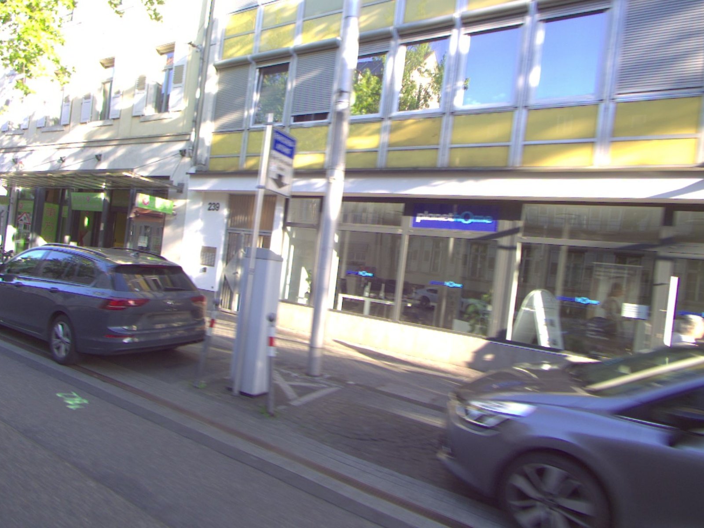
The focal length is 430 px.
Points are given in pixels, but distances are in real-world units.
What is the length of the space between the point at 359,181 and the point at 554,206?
3.67 metres

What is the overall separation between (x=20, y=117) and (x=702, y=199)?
22.6 meters

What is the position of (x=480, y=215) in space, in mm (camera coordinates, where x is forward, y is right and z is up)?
(8276, 2398, 871)

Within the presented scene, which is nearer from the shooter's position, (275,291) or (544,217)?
(275,291)

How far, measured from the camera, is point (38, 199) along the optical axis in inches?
629

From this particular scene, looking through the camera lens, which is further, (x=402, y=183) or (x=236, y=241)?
(x=236, y=241)

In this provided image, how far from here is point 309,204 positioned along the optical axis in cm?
1132

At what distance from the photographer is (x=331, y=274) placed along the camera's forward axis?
6271mm

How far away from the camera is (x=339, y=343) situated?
9.01 metres

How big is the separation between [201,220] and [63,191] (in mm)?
8916

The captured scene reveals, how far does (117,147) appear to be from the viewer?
44.5 feet

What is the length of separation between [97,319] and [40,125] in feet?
50.2

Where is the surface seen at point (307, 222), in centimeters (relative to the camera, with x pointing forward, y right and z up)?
(1131, -118, 103)

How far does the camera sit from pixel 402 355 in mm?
8622

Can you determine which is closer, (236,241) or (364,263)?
(236,241)

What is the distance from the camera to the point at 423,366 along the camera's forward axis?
7.97 metres

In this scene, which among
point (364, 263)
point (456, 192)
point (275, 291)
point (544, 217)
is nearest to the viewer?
point (275, 291)

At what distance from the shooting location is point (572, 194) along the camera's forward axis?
7216 mm

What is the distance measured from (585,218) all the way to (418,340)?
13.6ft

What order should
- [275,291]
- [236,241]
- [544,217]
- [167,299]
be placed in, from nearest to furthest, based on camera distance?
[275,291]
[167,299]
[544,217]
[236,241]

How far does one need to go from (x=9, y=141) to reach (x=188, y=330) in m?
17.6

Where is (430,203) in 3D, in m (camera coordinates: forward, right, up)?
(8.76, 1.55, 1.14)

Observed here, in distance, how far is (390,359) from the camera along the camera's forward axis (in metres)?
8.21
